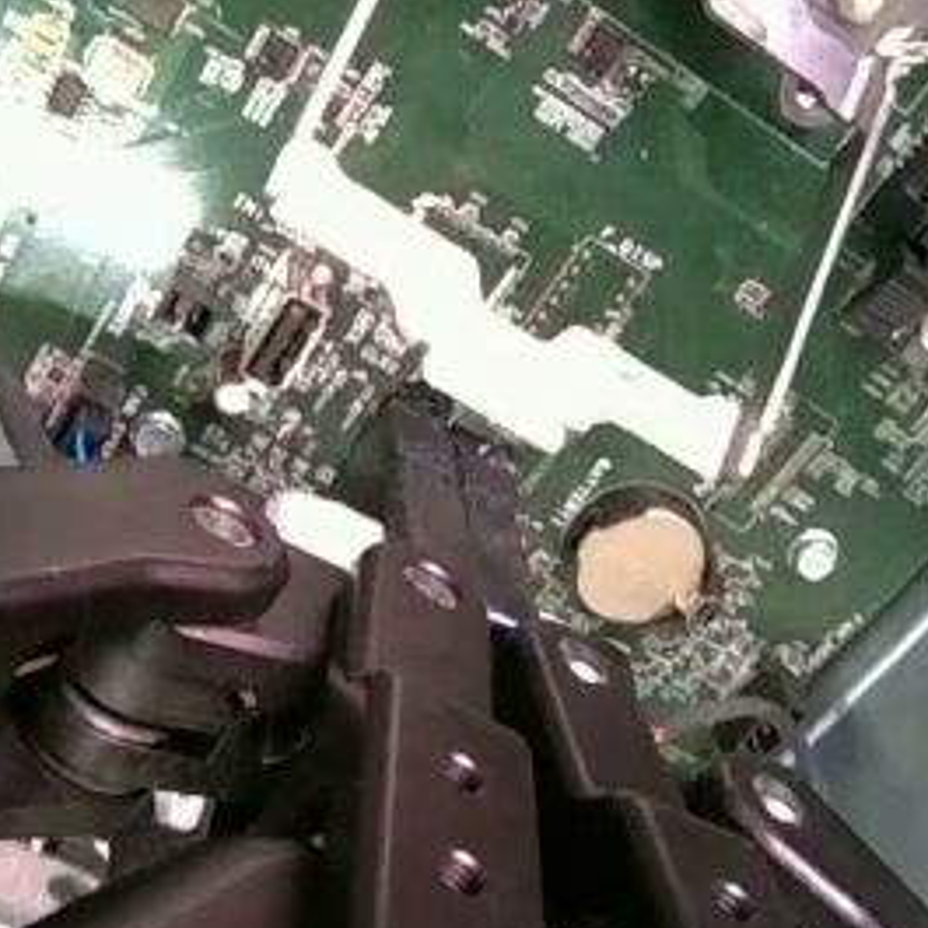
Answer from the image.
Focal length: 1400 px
### How much is the width of the round coin battery?
about 2.1 cm

